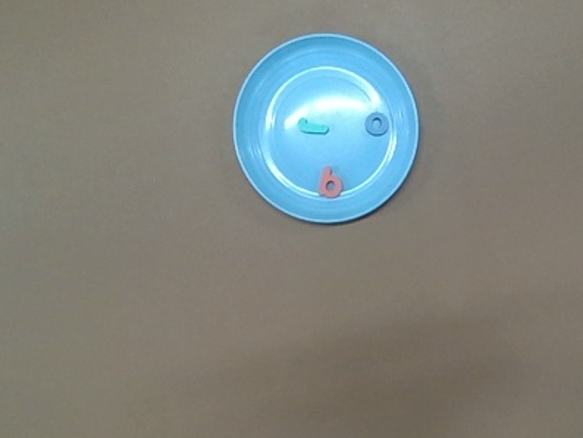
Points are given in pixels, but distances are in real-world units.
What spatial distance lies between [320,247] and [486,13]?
12.27 inches

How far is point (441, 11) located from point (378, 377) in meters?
0.41

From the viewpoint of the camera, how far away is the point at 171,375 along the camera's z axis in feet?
2.23

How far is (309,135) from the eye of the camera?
63.4cm

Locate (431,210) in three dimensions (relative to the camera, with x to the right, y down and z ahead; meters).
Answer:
(0.157, -0.009, 0.628)

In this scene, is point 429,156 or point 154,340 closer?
point 429,156

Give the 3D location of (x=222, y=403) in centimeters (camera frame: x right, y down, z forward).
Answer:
(-8.1, 21.9, 67.5)

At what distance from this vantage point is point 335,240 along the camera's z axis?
2.114 ft

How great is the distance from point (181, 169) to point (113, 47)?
0.15m

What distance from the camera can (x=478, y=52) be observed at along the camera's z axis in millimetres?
610

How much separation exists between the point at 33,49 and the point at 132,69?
0.11 meters

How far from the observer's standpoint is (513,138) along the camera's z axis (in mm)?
612

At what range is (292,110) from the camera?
2.078 feet

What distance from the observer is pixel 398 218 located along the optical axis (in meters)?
0.63

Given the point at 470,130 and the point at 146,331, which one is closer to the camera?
the point at 470,130

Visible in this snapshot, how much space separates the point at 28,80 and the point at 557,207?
0.60 meters

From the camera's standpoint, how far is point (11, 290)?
696 millimetres

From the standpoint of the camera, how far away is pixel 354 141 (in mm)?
628

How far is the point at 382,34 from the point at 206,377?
0.44m

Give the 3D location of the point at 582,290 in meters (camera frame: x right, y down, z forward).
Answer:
(0.333, 0.081, 0.613)
